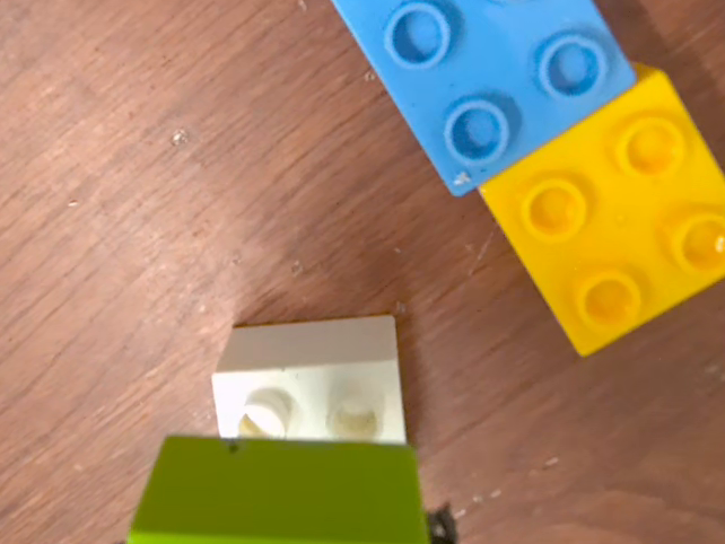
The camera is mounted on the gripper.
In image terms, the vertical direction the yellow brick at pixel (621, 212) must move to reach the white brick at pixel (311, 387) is down.
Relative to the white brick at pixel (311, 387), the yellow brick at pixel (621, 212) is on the right in the image.
